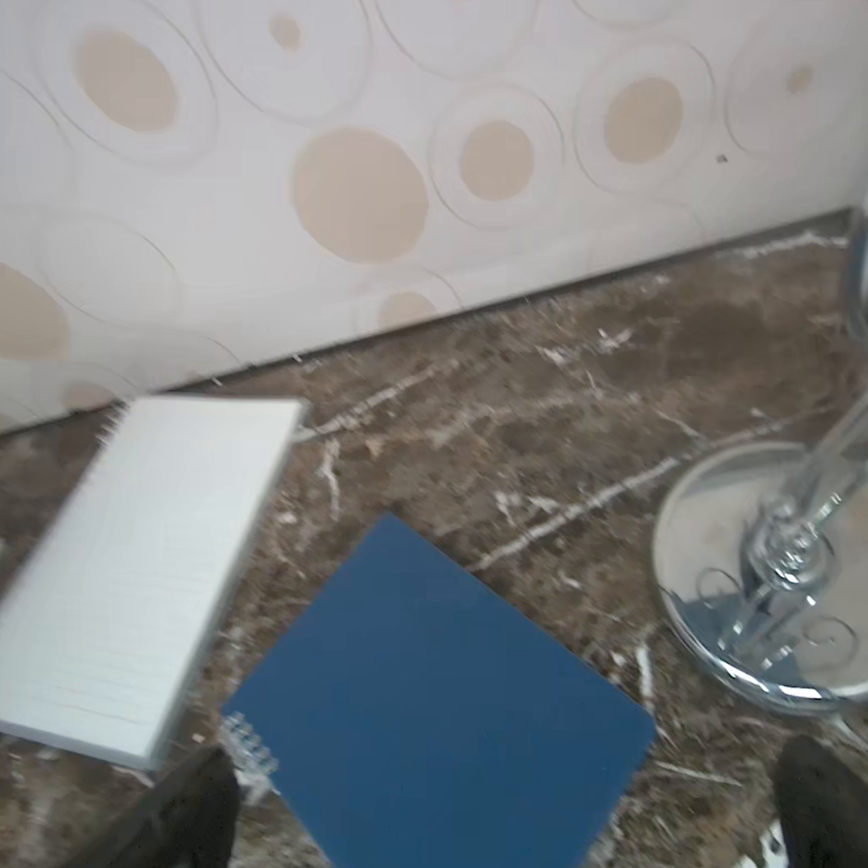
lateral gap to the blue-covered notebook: Left 3.1 centimeters.
